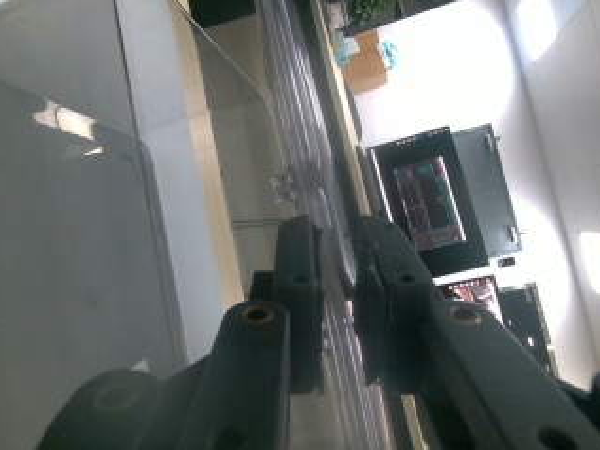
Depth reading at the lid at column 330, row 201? 9.5 cm
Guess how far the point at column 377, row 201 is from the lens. 176.6 cm
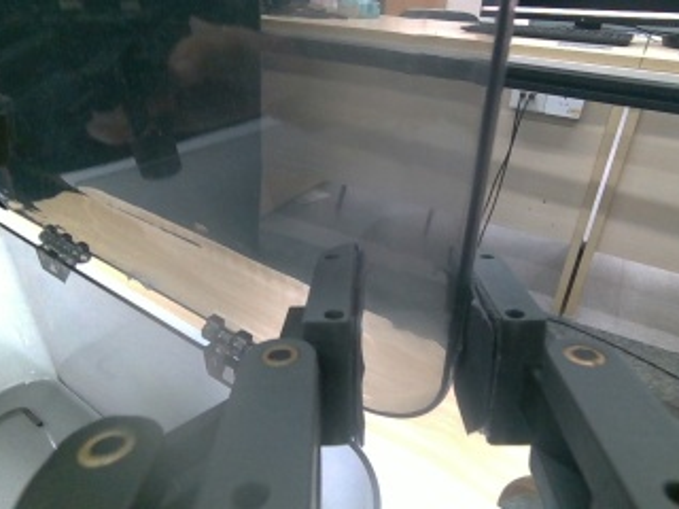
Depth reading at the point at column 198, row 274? 15.8 cm
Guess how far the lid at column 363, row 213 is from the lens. 9.5 cm
